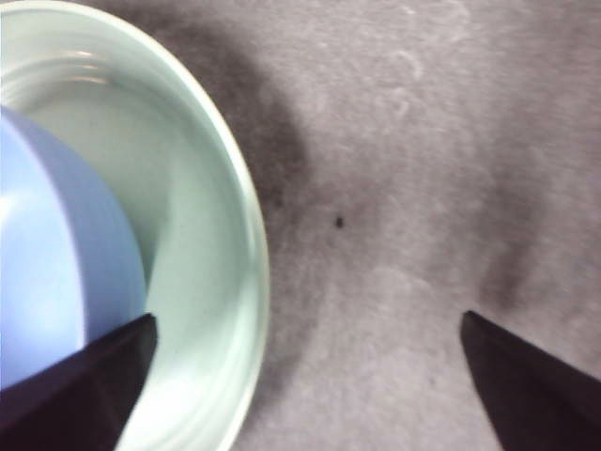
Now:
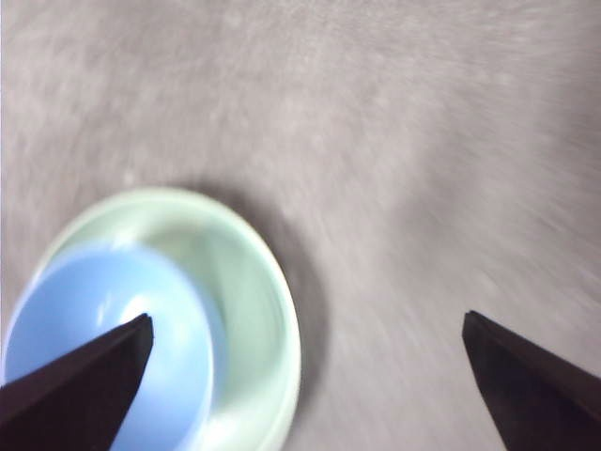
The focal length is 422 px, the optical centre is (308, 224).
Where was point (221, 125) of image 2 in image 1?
out of view
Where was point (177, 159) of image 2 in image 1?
out of view
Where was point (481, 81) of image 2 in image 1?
out of view
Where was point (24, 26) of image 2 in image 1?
out of view
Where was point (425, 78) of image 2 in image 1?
out of view
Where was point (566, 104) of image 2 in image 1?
out of view
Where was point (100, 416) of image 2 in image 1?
on the gripper
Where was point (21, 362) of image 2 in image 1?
out of view
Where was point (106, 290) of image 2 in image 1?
out of view
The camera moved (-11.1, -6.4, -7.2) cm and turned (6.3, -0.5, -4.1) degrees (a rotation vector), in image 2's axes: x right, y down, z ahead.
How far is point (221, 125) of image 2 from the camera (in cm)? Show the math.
Same point in image 1: out of view, so can't triangulate
Depth ≈ 29.1 cm
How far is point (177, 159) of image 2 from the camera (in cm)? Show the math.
Same point in image 1: out of view, so can't triangulate
Depth ≈ 29.8 cm
